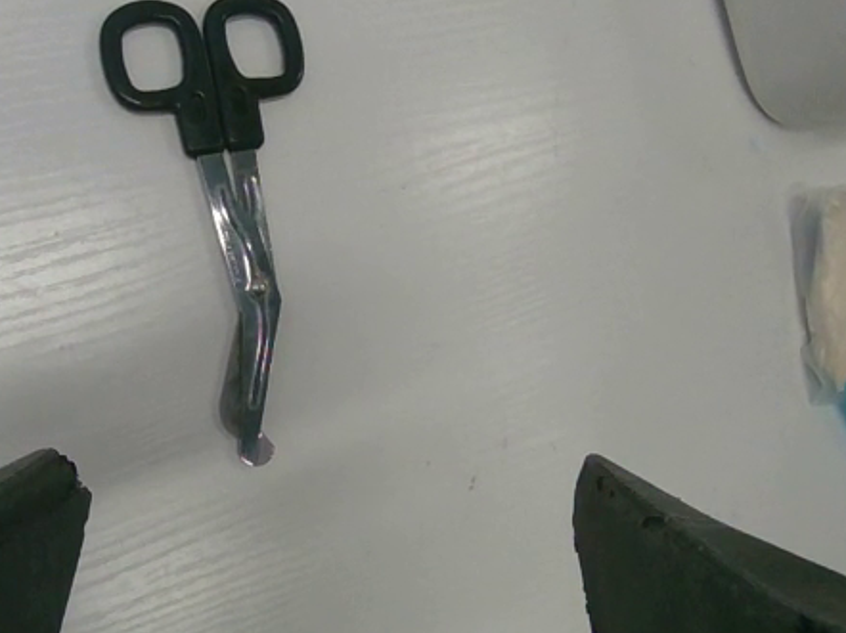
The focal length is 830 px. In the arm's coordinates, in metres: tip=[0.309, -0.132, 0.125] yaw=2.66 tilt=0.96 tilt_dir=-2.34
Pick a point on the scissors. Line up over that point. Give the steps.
Scissors: pixel (211, 104)
Spot straight below the gripper: (197, 428)
Offset right in the picture ≈ 0.002 m
Offset up in the picture ≈ 0.099 m
Picture right, in the arm's axes = (cos(yaw), sin(yaw)) = (cos(2.66), sin(2.66)) = (-0.886, 0.463)
Picture up, in the arm's axes = (-sin(yaw), cos(yaw)) = (-0.463, -0.886)
Move = offset right × picture right + offset up × picture up = 0.002 × (-0.886, 0.463) + 0.099 × (-0.463, -0.886) = (-0.048, -0.087) m
New position = tip + move = (0.309, -0.132) + (-0.048, -0.087) = (0.261, -0.219) m
Distance to move = √((-0.048)² + (-0.087)²) = 0.099 m
Already lined up (within 0.02 m)? 0.099 ≥ 0.02, so no
